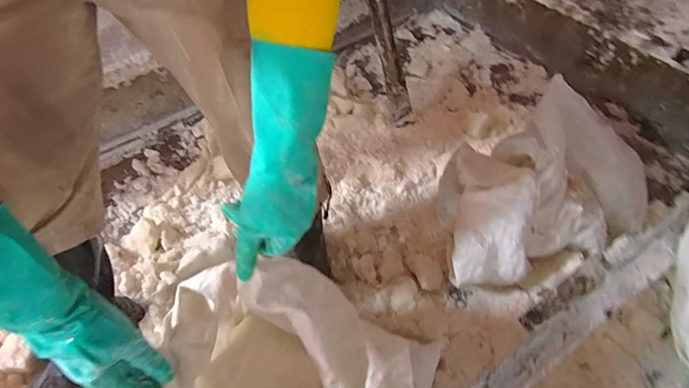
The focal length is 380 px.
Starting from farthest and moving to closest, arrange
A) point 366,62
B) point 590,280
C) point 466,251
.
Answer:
point 366,62, point 466,251, point 590,280

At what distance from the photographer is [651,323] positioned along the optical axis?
0.73m

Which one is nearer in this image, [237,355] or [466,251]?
[237,355]

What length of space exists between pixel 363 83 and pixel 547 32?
1.774 feet

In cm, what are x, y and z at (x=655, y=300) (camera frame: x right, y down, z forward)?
(61.4, 21.1, 74.7)

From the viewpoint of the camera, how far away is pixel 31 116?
0.45m

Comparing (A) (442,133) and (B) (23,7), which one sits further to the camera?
(A) (442,133)

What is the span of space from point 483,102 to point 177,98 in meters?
0.87

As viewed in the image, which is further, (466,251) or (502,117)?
(502,117)

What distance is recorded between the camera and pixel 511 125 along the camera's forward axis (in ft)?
3.44

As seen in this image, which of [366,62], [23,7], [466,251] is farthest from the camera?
[366,62]

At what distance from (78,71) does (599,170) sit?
93.4 cm

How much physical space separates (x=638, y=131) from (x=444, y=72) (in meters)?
0.55

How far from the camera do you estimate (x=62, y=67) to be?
441 millimetres

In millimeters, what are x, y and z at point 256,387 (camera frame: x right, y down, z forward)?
(-118, 258, 509)

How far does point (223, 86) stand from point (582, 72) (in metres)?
0.98

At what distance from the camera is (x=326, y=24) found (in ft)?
1.13

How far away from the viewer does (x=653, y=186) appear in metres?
0.90

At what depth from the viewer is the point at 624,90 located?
3.074 feet

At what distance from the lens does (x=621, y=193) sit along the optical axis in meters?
0.81

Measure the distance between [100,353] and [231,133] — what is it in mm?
286

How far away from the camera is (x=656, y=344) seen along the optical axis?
0.73 meters

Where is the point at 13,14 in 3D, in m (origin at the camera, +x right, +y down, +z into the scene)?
(-0.329, -0.179, 0.377)
